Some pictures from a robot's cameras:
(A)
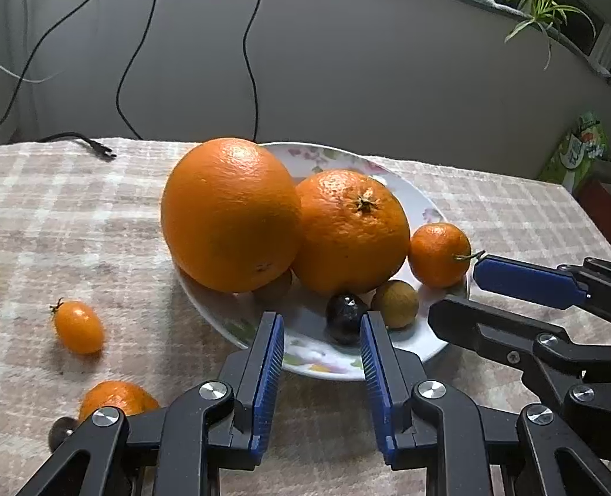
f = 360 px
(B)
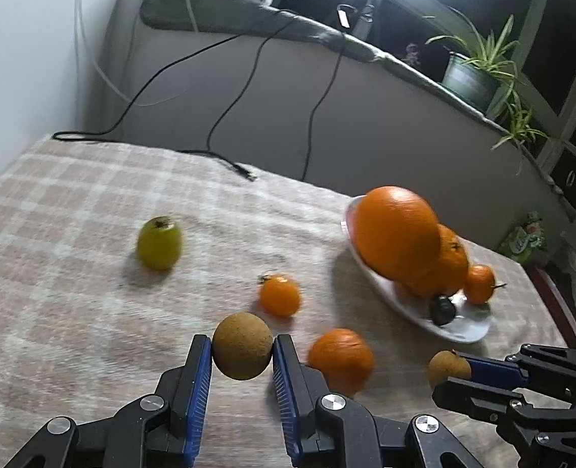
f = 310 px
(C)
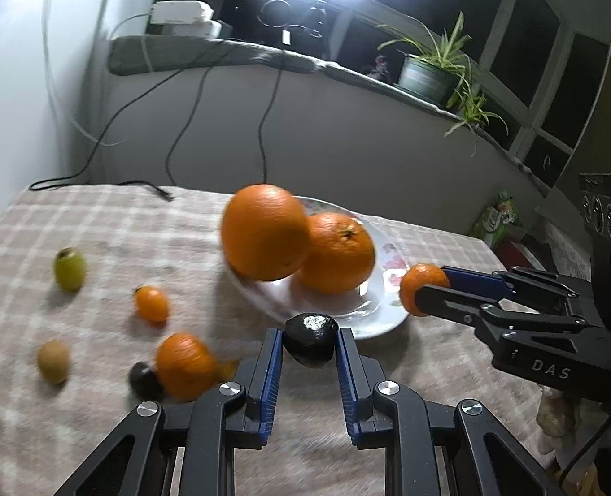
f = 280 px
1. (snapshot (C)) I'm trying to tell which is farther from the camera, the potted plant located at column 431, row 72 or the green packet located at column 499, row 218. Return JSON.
{"result": "green packet"}
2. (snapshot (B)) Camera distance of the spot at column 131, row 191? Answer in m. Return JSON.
{"result_m": 0.241}
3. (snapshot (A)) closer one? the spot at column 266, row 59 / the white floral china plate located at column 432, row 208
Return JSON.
{"result": "white floral china plate located at column 432, row 208"}
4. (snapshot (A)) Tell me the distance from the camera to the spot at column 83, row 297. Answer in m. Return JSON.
{"result_m": 0.179}
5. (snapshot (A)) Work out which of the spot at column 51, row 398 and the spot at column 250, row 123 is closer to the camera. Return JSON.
{"result": "spot at column 51, row 398"}
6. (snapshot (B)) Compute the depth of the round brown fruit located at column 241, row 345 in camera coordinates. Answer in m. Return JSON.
{"result_m": 0.111}
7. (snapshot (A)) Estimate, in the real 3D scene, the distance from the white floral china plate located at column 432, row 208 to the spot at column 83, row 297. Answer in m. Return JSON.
{"result_m": 0.236}
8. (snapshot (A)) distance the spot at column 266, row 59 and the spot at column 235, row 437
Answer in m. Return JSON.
{"result_m": 0.538}
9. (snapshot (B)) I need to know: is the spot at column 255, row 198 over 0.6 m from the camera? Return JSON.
{"result": false}
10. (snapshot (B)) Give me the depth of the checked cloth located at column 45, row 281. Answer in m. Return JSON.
{"result_m": 0.146}
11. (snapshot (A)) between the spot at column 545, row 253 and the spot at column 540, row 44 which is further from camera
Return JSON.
{"result": "spot at column 540, row 44"}
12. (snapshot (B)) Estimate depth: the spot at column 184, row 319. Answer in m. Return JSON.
{"result_m": 0.172}
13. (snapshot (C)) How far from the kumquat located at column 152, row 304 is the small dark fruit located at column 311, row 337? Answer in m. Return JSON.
{"result_m": 0.125}
